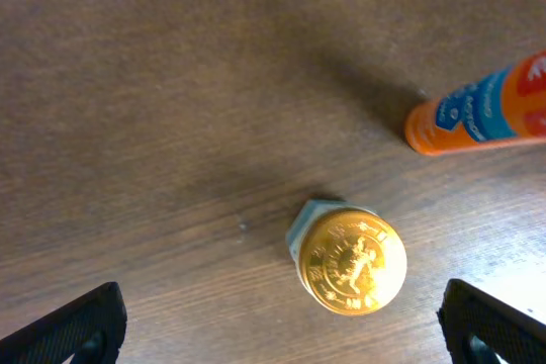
Judged from the camera's view, is the sentence 'the orange tube at column 538, row 102 is not on the gripper's right' false or true?
A) true B) false
Answer: B)
To lose sight of the orange tube at column 538, row 102 as quickly as possible by panning, which way should the camera go, right or left?
A) right B) left
Answer: B)
